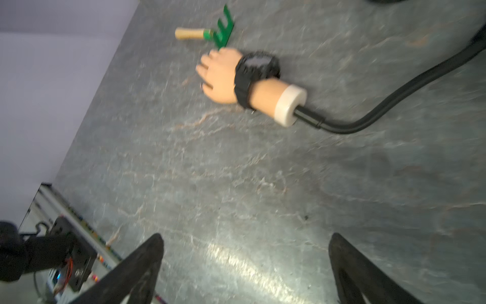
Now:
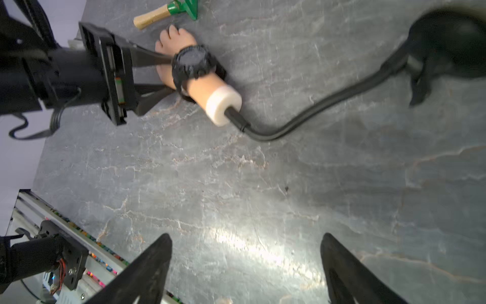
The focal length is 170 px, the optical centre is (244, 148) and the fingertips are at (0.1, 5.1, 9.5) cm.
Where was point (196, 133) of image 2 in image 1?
[218, 150]
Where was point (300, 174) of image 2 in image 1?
[321, 204]
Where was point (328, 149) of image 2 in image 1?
[352, 182]
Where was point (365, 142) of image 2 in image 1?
[392, 180]
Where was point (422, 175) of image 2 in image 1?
[454, 223]
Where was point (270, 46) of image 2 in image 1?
[297, 77]
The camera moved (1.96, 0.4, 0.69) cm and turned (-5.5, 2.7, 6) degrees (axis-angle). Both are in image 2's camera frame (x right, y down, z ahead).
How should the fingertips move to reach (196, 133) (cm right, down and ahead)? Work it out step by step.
Same point in image 1: (218, 150)
Lens distortion: small
With the camera's turn undone = (218, 150) rotated by (5.5, -2.7, -6) degrees = (209, 137)
Shift in x = 209 - 196 = 13 px
Pixels from centre = 209 - 244 = -35 px
Depth = (focal length * move right - pixels from centre * move ahead) / shift = (170 * 1.96 - (-35) * 0.69) / 13 = (333.2 - (-24.15)) / 13 = 357.35 / 13 = 27.5 cm
Right of the camera ≈ -7.8 cm
Down from the camera ≈ -2.2 cm
From the fingertips = (right, down, depth) - fingertips = (-7.8, -2.2, 27.5) - (0.1, 5.1, 9.5) = (-7.9, -7.3, 18.0) cm
Would the fingertips close on that exact spot? no
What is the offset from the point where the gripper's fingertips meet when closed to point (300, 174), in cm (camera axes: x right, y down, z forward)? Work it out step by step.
Same point in image 1: (321, 204)
Lens distortion: small
With the camera's turn undone = (321, 204) rotated by (5.5, -2.7, -6) degrees = (314, 178)
Shift in x = 314 - 300 = 14 px
Pixels from centre = 314 - 244 = 70 px
Depth = (focal length * move right - pixels from centre * move ahead) / shift = (170 * 1.96 - 70 * 0.69) / 14 = (333.2 - 48.3) / 14 = 284.9 / 14 = 20.3 cm
Right of the camera ≈ 6.8 cm
Down from the camera ≈ 2.9 cm
From the fingertips = (right, down, depth) - fingertips = (6.8, 2.9, 20.3) - (0.1, 5.1, 9.5) = (6.7, -2.2, 10.8) cm
Would the fingertips close on that exact spot? no
